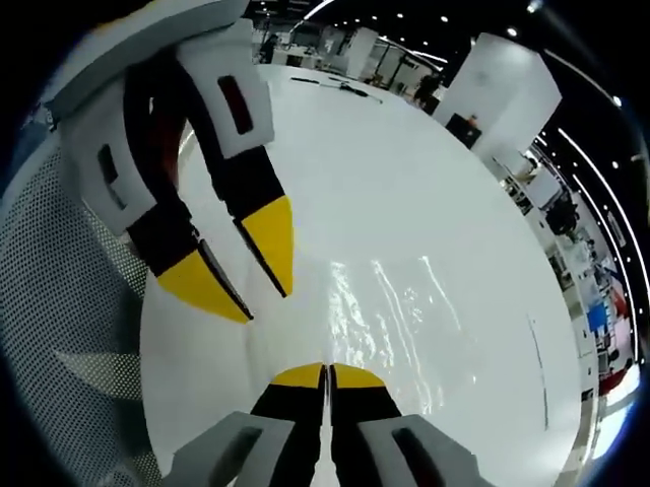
With the spot at pixel (477, 371) as zero, what's the depth of the spot at pixel (388, 98)?
Looks like 769 mm.
With the spot at pixel (195, 292) as zero, what's the depth of the spot at pixel (394, 395)?
Looks like 73 mm.
With the spot at pixel (285, 216) as zero, what's the depth of the spot at pixel (427, 398)?
Looks like 69 mm.
Depth to the spot at pixel (407, 317), please.
Its depth is about 200 mm.
how far apart the spot at pixel (388, 98) and the spot at pixel (394, 395)
About 1361 mm apart.
